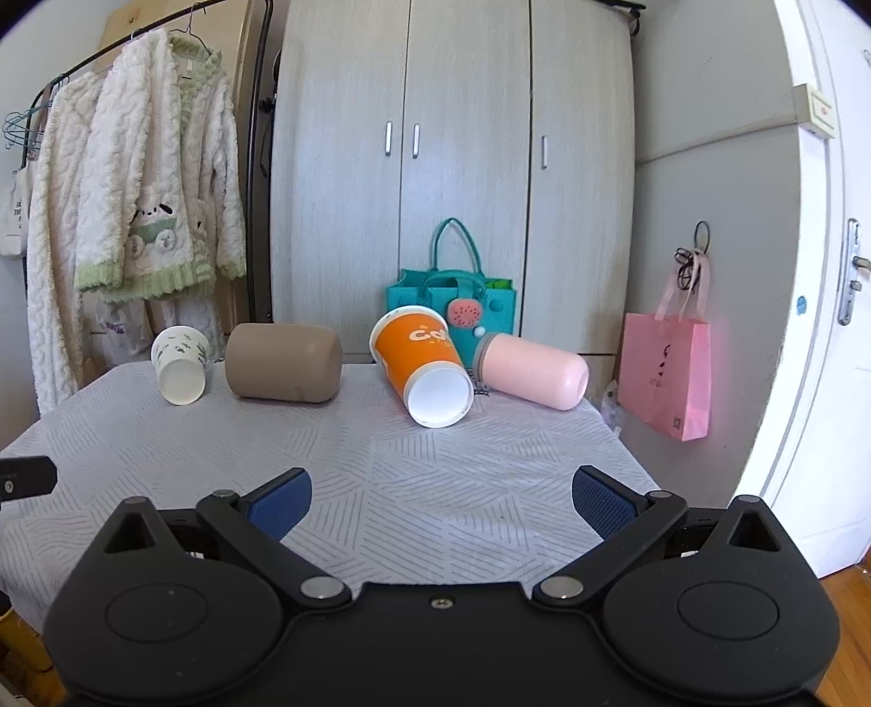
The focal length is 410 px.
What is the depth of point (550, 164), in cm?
100.5
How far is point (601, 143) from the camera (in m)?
0.99
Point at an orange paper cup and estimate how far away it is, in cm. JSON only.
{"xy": [421, 364], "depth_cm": 34.6}
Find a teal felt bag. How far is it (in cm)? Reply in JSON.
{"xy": [455, 307], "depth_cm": 89.0}
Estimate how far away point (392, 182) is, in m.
0.98
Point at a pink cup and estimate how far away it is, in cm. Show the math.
Pixel: (531, 370)
Opposite edges: (475, 354), (586, 388)
Span in the image = √((586 - 475)² + (388 - 354)²) = 116 px
Actual span ≈ 12.2 cm
Depth = focal length · actual span / span in the image = 410 · 12.2 / 116 = 43.1 cm
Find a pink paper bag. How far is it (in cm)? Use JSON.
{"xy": [666, 372], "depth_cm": 85.0}
